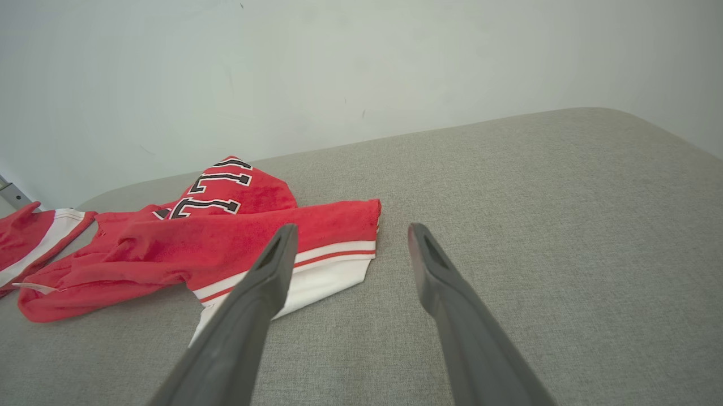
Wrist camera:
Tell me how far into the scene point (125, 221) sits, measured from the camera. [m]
~0.348 m
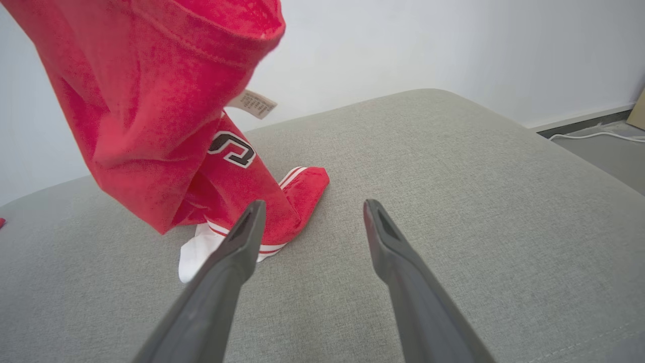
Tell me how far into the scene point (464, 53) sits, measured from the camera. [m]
~0.629 m
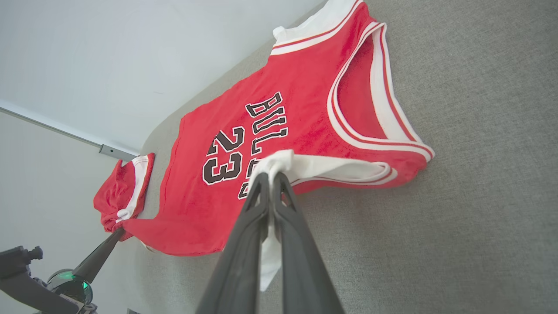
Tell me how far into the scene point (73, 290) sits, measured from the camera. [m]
~0.264 m
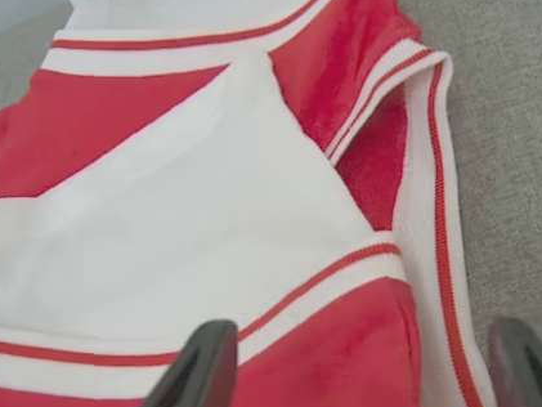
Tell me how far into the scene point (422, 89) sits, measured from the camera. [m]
~0.180 m
